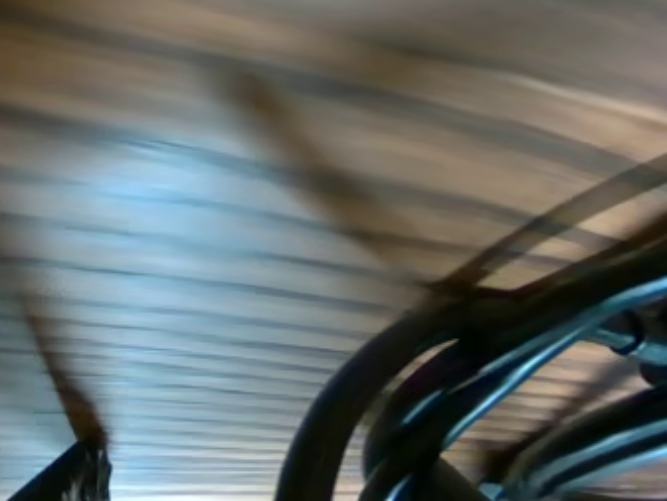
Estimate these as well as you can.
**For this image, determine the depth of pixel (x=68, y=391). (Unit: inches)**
3 inches.

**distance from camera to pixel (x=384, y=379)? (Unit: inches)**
3 inches.

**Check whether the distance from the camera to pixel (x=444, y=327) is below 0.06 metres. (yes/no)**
No.

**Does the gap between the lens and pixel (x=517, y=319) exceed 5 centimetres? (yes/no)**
Yes.

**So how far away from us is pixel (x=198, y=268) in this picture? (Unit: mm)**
71 millimetres.

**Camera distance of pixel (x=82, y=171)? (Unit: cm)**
6 centimetres.

